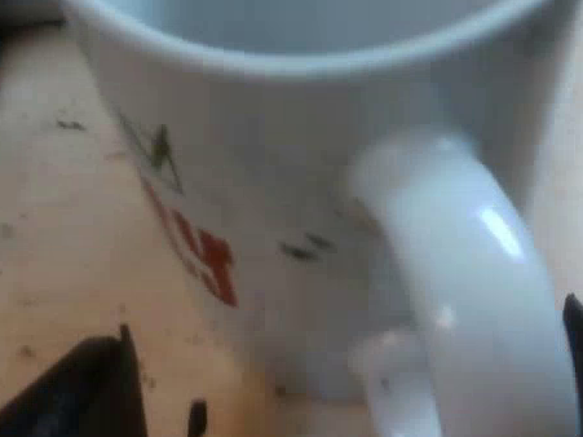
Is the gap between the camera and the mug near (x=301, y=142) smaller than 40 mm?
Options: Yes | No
No
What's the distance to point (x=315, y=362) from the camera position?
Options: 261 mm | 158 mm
158 mm
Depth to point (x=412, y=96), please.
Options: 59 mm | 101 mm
101 mm
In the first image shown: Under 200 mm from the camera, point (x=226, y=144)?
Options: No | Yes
Yes
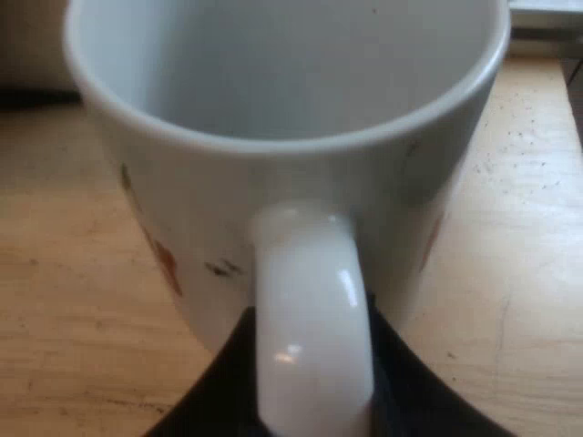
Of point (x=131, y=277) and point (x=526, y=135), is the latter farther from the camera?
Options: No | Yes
Yes
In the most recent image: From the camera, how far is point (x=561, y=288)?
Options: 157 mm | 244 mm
244 mm
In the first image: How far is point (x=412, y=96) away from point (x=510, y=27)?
16 mm
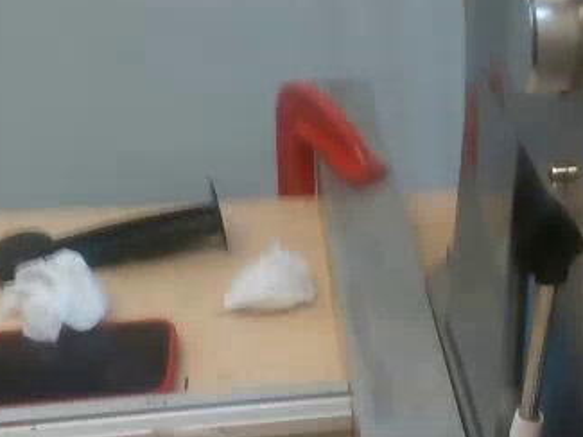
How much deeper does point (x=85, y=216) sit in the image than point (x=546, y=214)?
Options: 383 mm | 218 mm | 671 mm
383 mm
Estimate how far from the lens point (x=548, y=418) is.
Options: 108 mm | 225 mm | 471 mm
471 mm
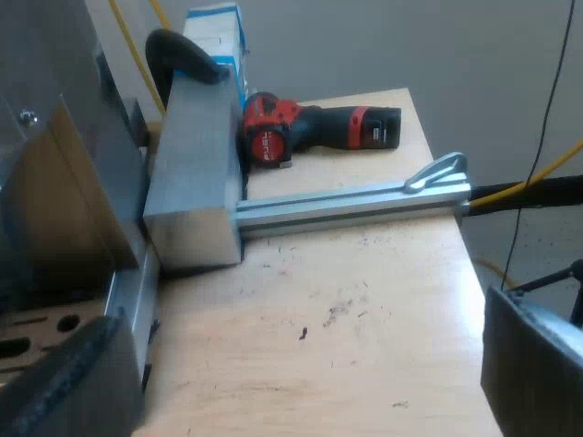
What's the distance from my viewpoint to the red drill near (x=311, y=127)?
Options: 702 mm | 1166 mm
702 mm
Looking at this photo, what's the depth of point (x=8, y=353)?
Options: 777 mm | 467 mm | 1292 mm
467 mm
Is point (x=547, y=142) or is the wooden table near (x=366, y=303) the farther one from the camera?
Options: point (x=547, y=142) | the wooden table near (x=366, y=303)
point (x=547, y=142)
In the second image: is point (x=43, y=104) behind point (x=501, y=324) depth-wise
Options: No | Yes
Yes
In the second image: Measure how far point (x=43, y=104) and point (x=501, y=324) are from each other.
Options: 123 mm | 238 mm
238 mm
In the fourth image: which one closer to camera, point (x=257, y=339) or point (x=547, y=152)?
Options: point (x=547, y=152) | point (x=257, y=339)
point (x=257, y=339)
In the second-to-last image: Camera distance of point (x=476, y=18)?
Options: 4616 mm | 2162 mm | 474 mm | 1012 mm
474 mm
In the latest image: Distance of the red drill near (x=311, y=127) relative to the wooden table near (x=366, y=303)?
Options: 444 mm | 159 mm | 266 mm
266 mm
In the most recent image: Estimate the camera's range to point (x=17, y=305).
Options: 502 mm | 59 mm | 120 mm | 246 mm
502 mm
